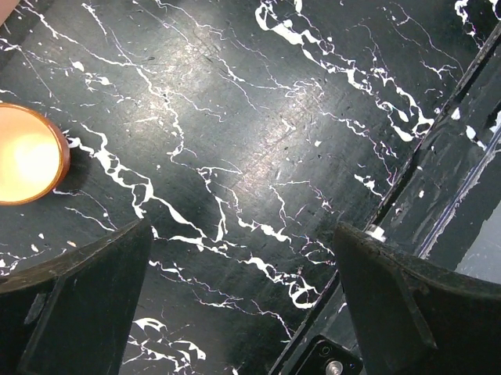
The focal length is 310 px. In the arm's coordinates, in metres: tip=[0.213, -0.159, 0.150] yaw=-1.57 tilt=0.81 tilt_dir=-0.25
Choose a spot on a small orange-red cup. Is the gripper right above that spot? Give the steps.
Small orange-red cup: at (34, 144)
Where the gripper would land: (205, 196)
Gap right in the picture ≈ -0.121 m
Gap up in the picture ≈ 0.042 m
Picture right, in the arm's axes = (cos(yaw), sin(yaw)) = (cos(-1.57), sin(-1.57)) = (0.001, -1.000)
Picture up, in the arm's axes = (-sin(yaw), cos(yaw)) = (1.000, 0.001)
Move = gap right × picture right + gap up × picture up = -0.121 × (0.001, -1.000) + 0.042 × (1.000, 0.001) = (0.042, 0.121) m
Goal = tip + move = (0.213, -0.159) + (0.042, 0.121) = (0.255, -0.038) m
Distance to move = √(0.042² + 0.121²) = 0.128 m
Lined up (within 0.02 m)? 0.128 ≥ 0.02, so no
